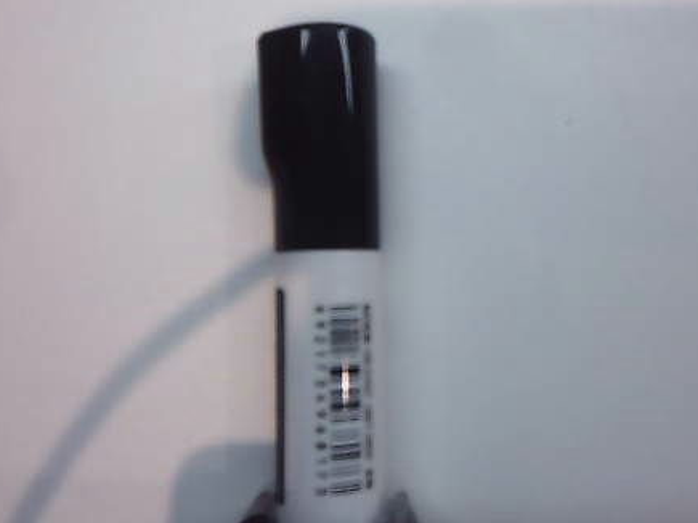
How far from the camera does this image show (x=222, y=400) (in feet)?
0.376

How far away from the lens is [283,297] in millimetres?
91

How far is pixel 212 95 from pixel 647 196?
0.226 feet

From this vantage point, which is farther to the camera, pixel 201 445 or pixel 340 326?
pixel 201 445

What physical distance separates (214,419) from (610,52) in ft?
0.270

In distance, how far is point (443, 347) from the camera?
11.0 cm

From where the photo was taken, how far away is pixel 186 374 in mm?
115

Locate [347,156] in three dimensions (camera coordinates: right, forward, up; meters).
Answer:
(0.000, 0.089, 0.013)

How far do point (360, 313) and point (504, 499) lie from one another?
40mm

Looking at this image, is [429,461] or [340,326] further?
[429,461]

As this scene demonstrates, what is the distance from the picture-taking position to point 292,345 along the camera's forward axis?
0.090 m

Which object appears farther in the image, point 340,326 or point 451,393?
point 451,393

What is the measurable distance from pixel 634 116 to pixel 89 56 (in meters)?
0.086

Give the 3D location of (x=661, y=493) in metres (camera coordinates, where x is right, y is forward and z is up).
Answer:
(0.045, 0.105, -0.033)

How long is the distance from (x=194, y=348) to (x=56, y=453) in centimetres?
2.7

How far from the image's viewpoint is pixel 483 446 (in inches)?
4.29

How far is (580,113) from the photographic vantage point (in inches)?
4.23

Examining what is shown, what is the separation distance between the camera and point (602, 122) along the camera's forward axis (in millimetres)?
107

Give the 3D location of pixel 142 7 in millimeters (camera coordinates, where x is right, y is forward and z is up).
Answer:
(-33, 118, 41)

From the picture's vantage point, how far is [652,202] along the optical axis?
0.347 feet

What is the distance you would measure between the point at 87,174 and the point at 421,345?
0.194 ft
